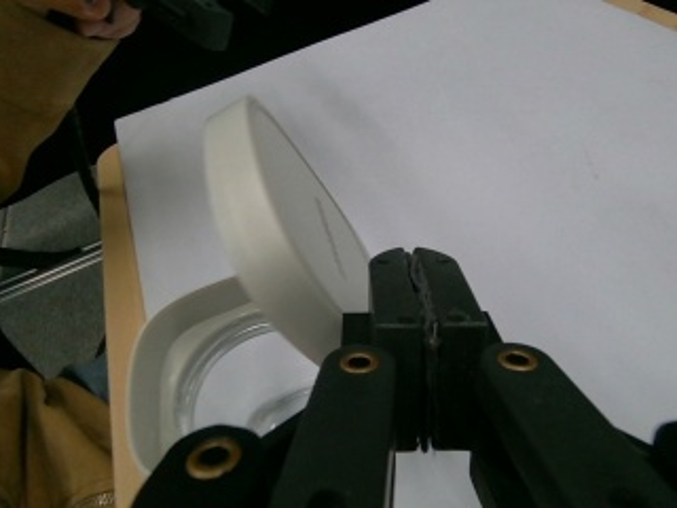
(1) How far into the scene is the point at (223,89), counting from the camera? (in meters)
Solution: approximately 0.480m
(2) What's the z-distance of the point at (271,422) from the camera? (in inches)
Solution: approximately 9.7in
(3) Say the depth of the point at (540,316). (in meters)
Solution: approximately 0.251m
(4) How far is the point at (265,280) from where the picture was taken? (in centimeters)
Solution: approximately 9.1cm
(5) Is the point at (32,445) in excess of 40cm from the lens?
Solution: nope
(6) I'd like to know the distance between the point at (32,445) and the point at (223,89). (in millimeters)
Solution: approximately 348mm
